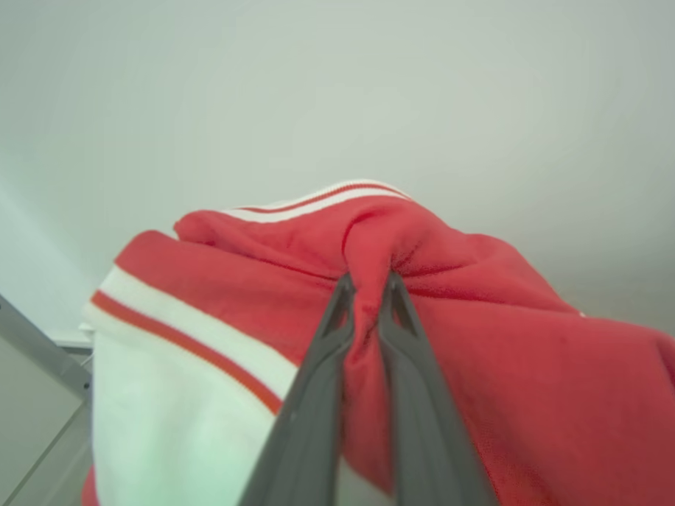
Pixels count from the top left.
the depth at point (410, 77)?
0.351 metres
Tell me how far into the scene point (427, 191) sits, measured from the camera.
0.404 metres
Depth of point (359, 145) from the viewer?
0.398 metres
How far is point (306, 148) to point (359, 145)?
0.062 metres
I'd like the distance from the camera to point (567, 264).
0.400 metres
